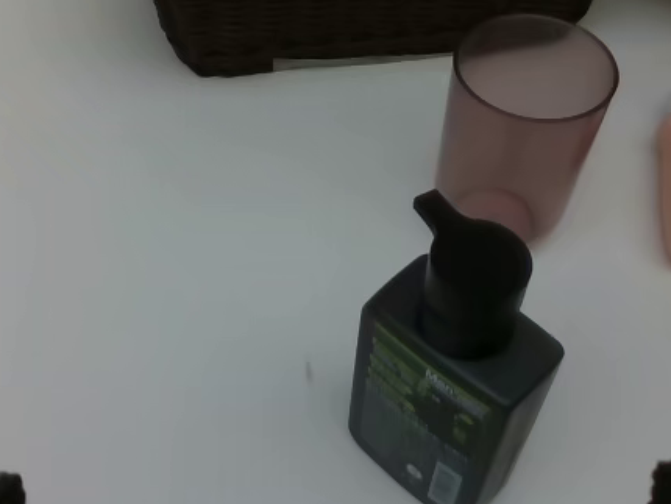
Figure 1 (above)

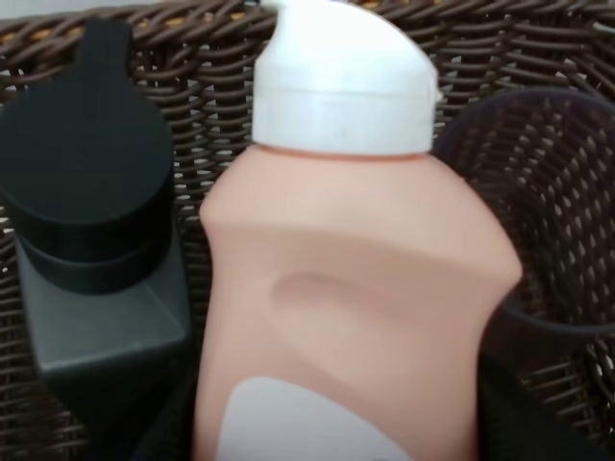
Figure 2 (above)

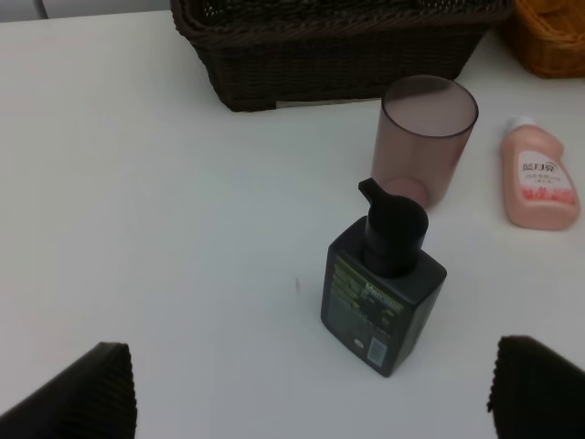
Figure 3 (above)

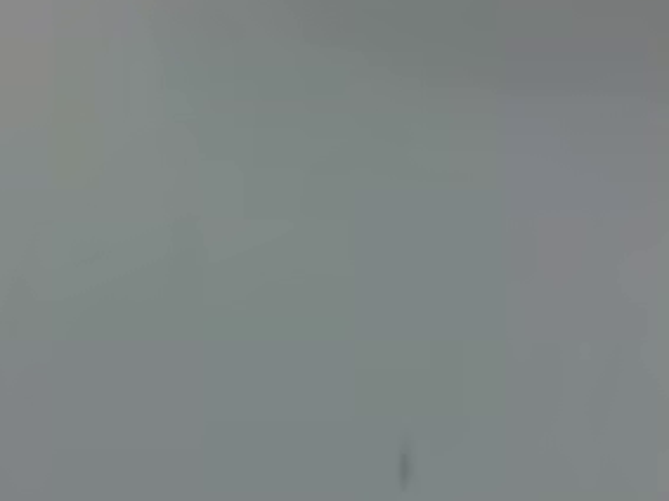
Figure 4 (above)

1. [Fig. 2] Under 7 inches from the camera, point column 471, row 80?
no
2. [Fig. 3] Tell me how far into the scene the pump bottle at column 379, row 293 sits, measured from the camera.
12.7 inches
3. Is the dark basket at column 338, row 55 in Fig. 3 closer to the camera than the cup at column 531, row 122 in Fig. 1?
no
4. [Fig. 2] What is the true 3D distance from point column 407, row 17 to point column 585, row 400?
7.2 inches
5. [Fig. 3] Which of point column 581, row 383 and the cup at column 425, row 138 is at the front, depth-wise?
point column 581, row 383
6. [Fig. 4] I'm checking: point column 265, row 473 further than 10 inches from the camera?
yes
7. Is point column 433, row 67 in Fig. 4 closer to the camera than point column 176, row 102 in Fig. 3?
yes
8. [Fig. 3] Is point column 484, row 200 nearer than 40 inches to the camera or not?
yes
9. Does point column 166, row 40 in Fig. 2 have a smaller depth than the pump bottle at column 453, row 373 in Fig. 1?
yes
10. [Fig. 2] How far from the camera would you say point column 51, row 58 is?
8.4 inches
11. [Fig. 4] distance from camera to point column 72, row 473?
16.1 inches
